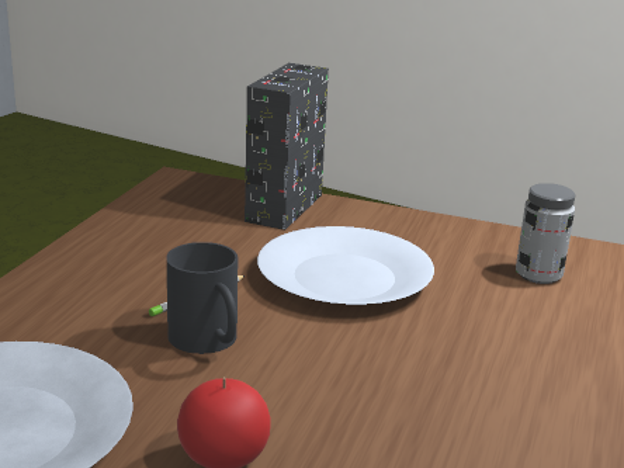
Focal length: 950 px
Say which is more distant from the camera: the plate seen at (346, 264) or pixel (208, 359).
the plate seen at (346, 264)

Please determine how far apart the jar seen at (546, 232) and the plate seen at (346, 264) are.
about 25 cm

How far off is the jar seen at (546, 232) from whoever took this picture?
about 120 cm

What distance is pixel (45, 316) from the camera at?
about 109 cm

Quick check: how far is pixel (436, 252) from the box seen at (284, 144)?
about 25 cm

